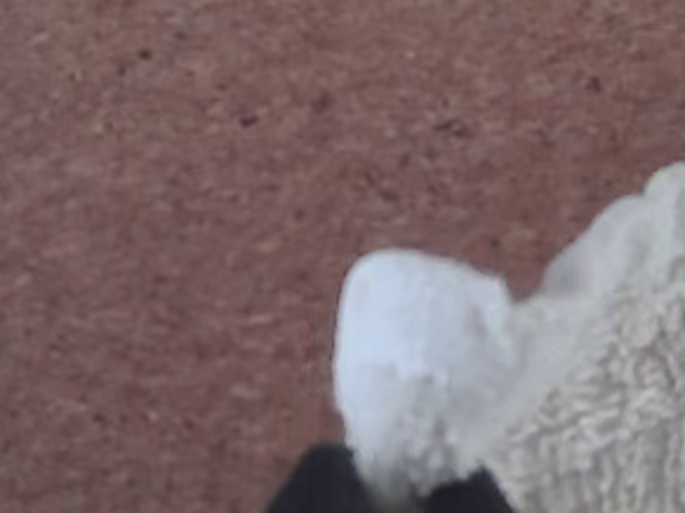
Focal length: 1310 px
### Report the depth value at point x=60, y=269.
12.3 cm.

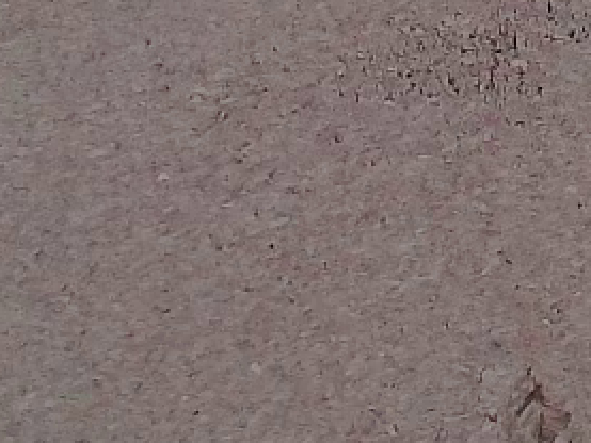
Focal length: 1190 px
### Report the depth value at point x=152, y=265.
21.2 cm.

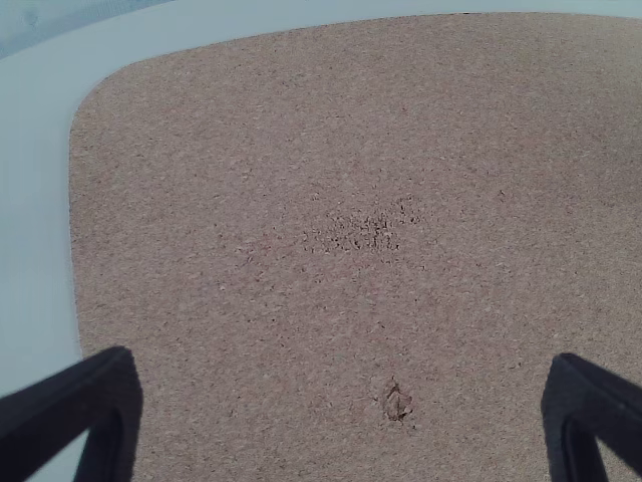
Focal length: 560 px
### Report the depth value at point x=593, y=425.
7.7 cm.

